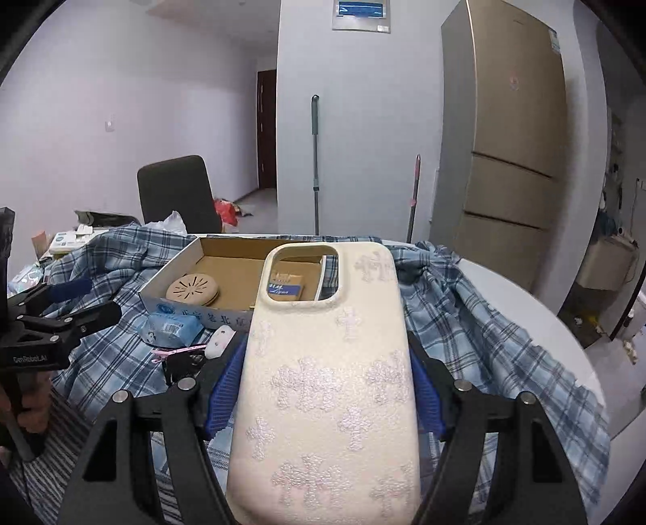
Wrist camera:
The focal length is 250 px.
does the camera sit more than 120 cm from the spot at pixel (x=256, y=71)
yes
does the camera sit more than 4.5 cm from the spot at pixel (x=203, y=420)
yes
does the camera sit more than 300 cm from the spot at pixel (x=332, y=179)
no
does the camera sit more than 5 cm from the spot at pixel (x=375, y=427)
yes
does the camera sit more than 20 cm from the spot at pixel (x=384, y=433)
no
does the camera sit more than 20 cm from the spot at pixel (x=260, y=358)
no
